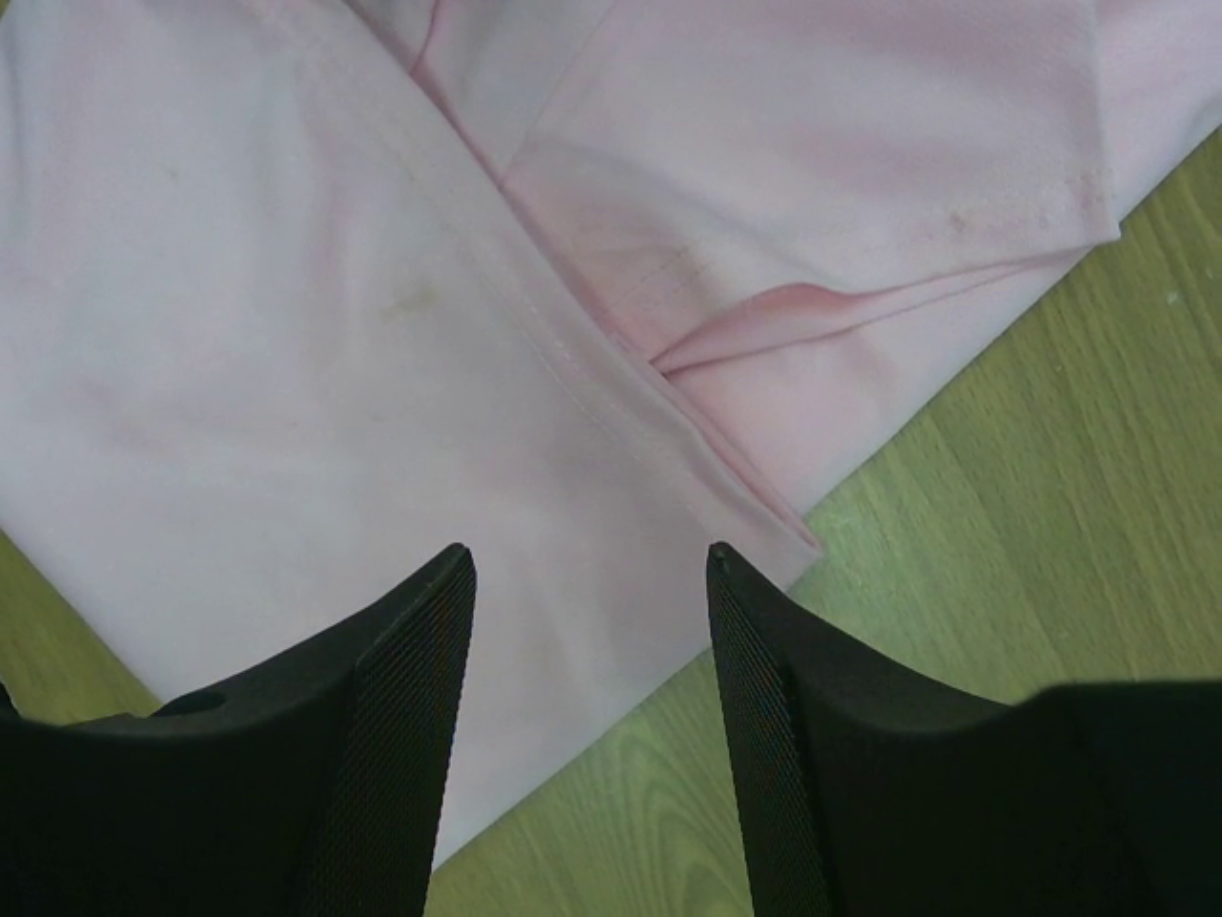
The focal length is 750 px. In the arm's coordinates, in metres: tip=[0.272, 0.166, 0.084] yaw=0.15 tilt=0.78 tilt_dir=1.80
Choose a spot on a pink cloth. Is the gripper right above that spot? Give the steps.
Pink cloth: at (329, 333)
Where the gripper would land: (610, 513)
Offset right in the image ≈ -0.083 m
Offset up in the image ≈ 0.052 m
Image right, in the arm's axes = (cos(yaw), sin(yaw)) = (cos(0.15), sin(0.15)) = (0.989, 0.149)
Image up, in the arm's axes = (-sin(yaw), cos(yaw)) = (-0.149, 0.989)
Move = offset right * image right + offset up * image up = -0.083 * (0.989, 0.149) + 0.052 * (-0.149, 0.989) = (-0.090, 0.039) m
Goal = tip + move = (0.272, 0.166) + (-0.090, 0.039) = (0.182, 0.205) m
Distance to move = sqrt((-0.090)^2 + 0.039^2) = 0.098 m
Lined up (within 0.02 m)? 0.098 >= 0.02, so no
